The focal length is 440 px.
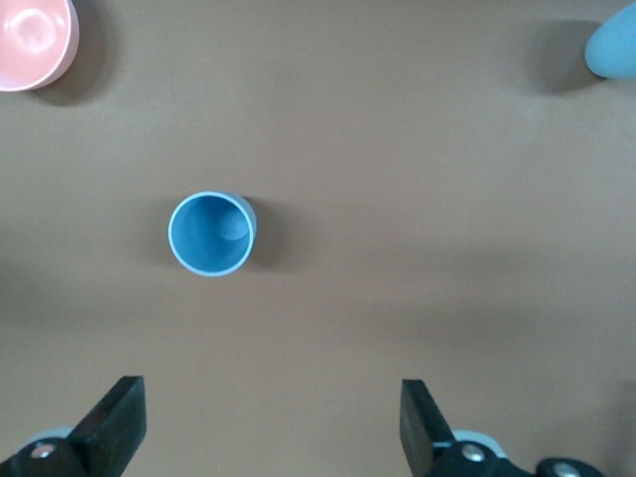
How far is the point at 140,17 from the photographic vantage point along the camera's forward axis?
18.08 inches

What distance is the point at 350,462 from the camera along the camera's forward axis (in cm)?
56.6

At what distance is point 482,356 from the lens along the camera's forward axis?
54.1 cm

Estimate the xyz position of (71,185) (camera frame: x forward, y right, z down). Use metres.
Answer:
(0.493, -0.284, -0.061)

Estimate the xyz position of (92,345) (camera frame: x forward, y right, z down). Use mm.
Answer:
(530, -279, 132)

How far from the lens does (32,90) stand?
47.2 centimetres

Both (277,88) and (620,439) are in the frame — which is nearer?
(277,88)

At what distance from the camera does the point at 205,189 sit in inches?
19.55

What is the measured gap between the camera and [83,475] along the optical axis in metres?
0.095

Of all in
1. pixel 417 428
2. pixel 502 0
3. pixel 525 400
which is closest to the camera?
pixel 417 428

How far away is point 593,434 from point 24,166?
76.6 centimetres

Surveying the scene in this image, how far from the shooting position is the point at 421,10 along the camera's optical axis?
46.3 cm

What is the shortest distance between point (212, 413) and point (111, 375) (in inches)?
5.32

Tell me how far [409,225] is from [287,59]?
23.0 cm

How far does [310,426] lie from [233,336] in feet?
0.503

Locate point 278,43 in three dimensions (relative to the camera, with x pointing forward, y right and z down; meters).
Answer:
(0.467, -0.043, -0.211)

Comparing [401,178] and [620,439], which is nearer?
[401,178]

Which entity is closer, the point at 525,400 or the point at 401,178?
the point at 401,178

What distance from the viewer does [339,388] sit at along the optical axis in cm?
54.6

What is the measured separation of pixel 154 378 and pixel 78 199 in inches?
9.26

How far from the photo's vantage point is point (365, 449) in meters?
0.563

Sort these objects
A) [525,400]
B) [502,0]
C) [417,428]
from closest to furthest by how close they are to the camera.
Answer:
1. [417,428]
2. [502,0]
3. [525,400]
